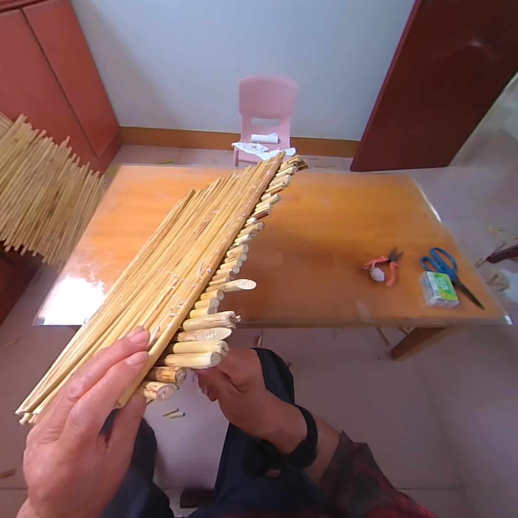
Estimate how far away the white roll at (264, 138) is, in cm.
132.4
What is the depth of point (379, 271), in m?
0.625
